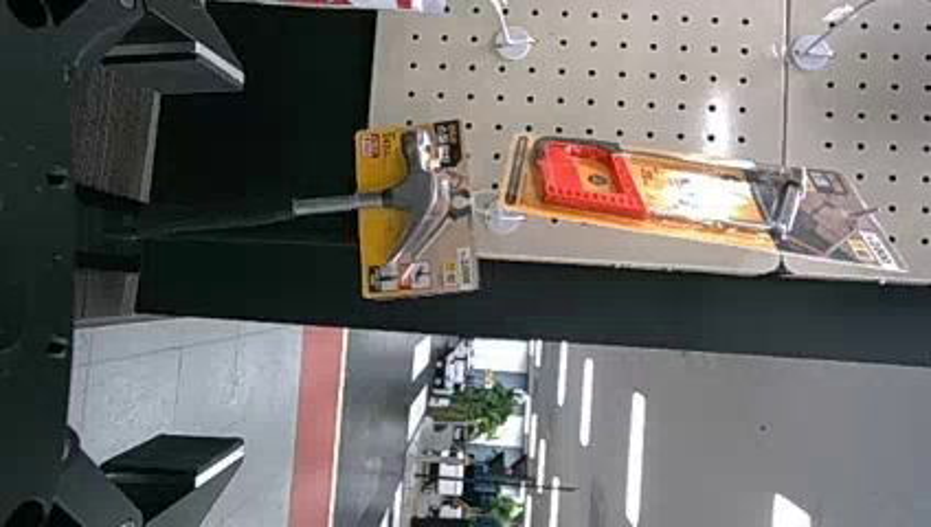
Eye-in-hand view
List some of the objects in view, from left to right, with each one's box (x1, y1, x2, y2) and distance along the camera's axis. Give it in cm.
1. hammer: [127, 130, 470, 266]; 35.0 cm
2. green potted plant: [430, 384, 520, 439]; 595.4 cm
3. metal pegboard hook: [472, 189, 527, 235]; 42.7 cm
4. metal pegboard hook: [490, 0, 536, 61]; 45.5 cm
5. metal pegboard hook: [788, 0, 878, 70]; 45.2 cm

